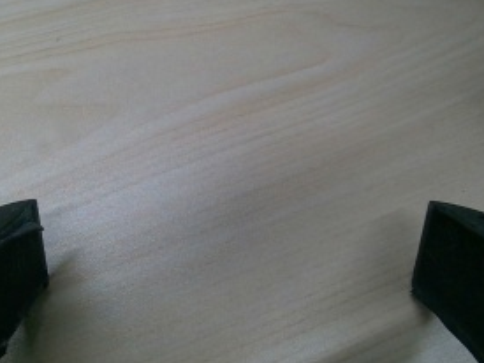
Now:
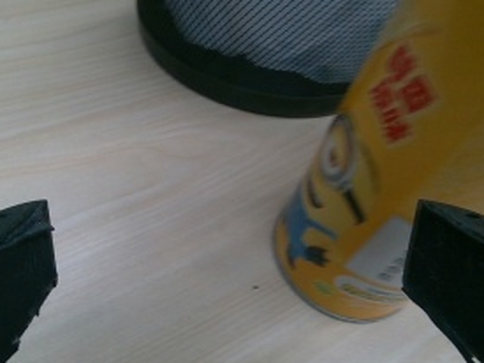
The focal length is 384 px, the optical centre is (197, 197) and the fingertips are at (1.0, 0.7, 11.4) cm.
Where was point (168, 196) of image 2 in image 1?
[344, 78]
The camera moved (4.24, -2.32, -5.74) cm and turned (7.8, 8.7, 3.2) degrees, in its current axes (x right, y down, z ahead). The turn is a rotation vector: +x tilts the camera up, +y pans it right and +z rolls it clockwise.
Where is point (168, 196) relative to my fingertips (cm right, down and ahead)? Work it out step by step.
Match in image 1: (344, 78)
Lens distortion: small
With the camera's turn undone = (344, 78) rotated by (-7.8, -8.7, -3.2) degrees = (272, 131)
Disparity in x = 272 - 168 = 104 px
Pixels from centre = 272 - 197 = 75 px
Depth = (focal length * move right - pixels from centre * move ahead) / disparity = (384 * 4.24 - 75 * (-5.74)) / 104 = (1628.16 - (-430.5)) / 104 = 2058.66 / 104 = 19.8 cm
Right of the camera = (x - centre x) * depth / focal length = (168 - 197) * 19.8 / 384 = -1.5 cm
Down from the camera = (y - centre y) * depth / focal length = (196 - 197) * 19.8 / 384 = -0.1 cm
Offset = (right, down, depth) - fingertips = (-1.5, -0.1, 19.8) - (1.0, 0.7, 11.4) = (-2.5, -0.8, 8.4) cm
Between the fingers? no
